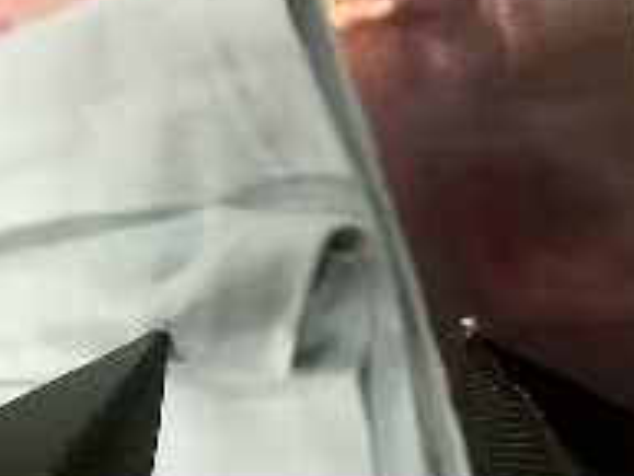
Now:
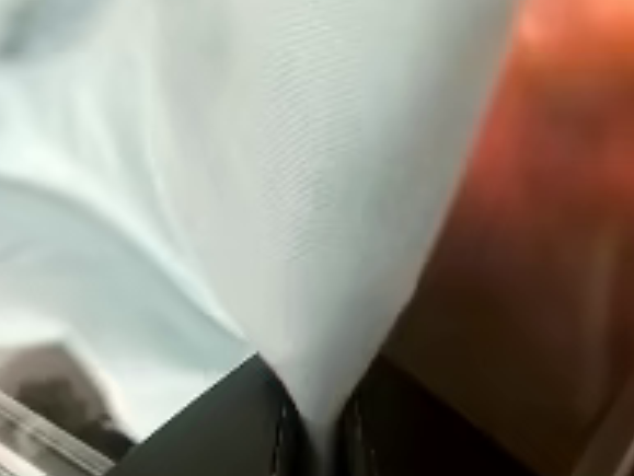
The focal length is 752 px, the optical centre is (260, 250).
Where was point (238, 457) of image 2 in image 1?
on the gripper
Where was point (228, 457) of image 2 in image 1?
on the gripper
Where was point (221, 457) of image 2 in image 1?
on the gripper
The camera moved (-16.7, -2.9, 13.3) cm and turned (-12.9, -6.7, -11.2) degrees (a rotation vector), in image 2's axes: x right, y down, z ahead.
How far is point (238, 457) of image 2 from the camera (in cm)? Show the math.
Same point in image 1: it moves with the camera, so can't triangulate
Estimated depth ≈ 11.2 cm
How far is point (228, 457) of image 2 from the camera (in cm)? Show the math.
Same point in image 1: it moves with the camera, so can't triangulate
Estimated depth ≈ 11.1 cm
